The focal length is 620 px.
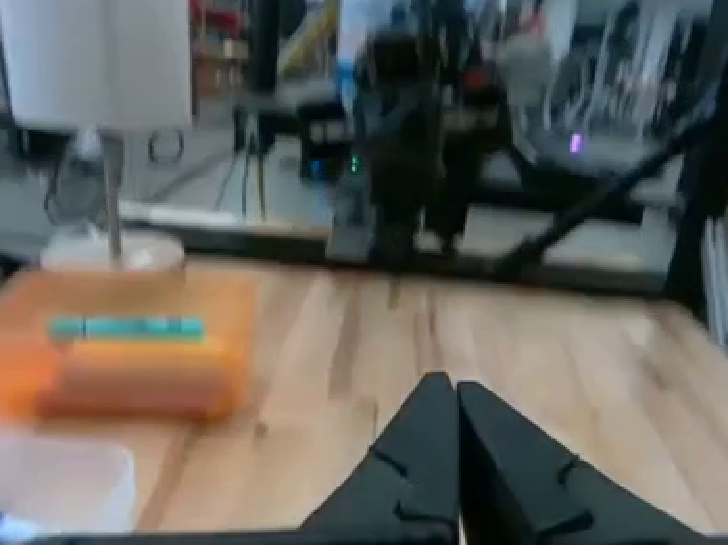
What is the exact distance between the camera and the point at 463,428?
0.279ft

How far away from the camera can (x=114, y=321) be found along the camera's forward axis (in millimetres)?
516

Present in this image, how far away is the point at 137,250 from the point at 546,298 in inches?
18.10

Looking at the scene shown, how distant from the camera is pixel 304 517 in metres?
0.366

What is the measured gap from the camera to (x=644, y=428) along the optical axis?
18.81 inches

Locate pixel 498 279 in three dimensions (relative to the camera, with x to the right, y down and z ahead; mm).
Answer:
(164, 8, 746)

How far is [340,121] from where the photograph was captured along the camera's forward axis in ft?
1.873

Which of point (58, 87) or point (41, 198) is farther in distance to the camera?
point (41, 198)

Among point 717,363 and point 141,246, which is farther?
point 141,246

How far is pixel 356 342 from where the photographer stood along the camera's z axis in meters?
0.582

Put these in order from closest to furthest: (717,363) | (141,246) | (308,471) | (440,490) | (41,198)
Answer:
1. (440,490)
2. (308,471)
3. (717,363)
4. (141,246)
5. (41,198)

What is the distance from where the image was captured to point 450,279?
0.753m

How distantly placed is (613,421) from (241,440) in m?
0.292

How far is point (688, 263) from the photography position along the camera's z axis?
720 millimetres

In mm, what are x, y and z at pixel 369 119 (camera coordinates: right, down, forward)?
(6, -126, 522)

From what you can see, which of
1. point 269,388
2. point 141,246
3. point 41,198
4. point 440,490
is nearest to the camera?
point 440,490

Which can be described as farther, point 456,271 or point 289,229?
point 289,229

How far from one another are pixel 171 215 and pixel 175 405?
460mm

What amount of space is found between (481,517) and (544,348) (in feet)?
1.792

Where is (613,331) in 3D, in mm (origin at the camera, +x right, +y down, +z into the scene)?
(269, 63, 650)

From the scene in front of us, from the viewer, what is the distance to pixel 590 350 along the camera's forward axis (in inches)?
23.84

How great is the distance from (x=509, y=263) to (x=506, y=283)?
24 mm

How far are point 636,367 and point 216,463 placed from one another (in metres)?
0.398
